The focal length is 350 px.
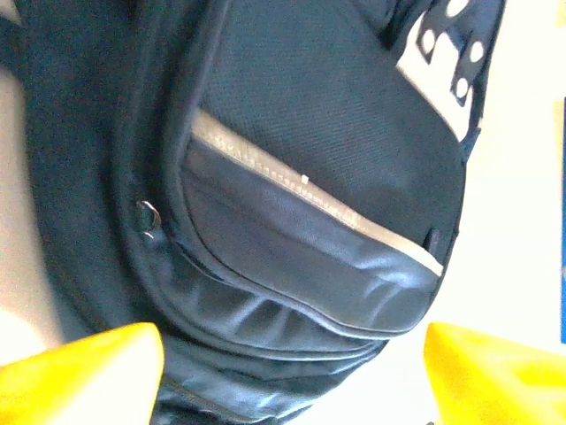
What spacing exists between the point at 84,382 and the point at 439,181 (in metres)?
0.251

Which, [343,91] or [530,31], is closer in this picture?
[343,91]

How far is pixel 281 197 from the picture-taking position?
15.6 centimetres

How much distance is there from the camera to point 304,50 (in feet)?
0.534

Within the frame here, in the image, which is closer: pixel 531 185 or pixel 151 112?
pixel 151 112

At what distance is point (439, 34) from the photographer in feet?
0.832

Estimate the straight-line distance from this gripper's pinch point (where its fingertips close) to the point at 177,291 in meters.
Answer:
0.060

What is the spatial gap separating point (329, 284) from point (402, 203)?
8.4cm

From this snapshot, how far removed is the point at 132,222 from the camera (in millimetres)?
127

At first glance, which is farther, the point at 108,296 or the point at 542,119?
the point at 542,119

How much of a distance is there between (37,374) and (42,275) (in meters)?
0.126

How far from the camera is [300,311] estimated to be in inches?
6.59

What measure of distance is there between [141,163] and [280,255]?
0.229 feet

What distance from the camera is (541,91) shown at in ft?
1.950

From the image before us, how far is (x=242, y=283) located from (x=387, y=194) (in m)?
0.115

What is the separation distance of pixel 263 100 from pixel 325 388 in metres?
0.176

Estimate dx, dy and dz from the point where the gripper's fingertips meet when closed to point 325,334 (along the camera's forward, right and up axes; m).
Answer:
(0.099, 0.022, -0.033)

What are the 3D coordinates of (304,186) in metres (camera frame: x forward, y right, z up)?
(0.165, 0.010, 0.012)

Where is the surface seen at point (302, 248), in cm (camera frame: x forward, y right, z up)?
(16.5, 0.9, -1.7)

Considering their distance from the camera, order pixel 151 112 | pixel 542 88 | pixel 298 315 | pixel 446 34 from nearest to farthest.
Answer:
pixel 151 112 → pixel 298 315 → pixel 446 34 → pixel 542 88

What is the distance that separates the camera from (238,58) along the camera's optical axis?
136 millimetres

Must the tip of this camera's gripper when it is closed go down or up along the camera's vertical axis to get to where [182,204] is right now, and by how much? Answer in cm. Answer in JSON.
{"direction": "up", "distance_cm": 3.7}

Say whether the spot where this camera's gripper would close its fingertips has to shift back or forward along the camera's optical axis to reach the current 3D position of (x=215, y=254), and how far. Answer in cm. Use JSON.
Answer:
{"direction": "forward", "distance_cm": 4.4}

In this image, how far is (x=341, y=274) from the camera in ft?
0.595

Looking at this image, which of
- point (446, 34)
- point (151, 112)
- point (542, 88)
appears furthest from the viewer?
point (542, 88)

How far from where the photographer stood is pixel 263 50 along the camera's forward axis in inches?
5.70

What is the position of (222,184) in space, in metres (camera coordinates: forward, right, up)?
(0.137, -0.024, 0.011)
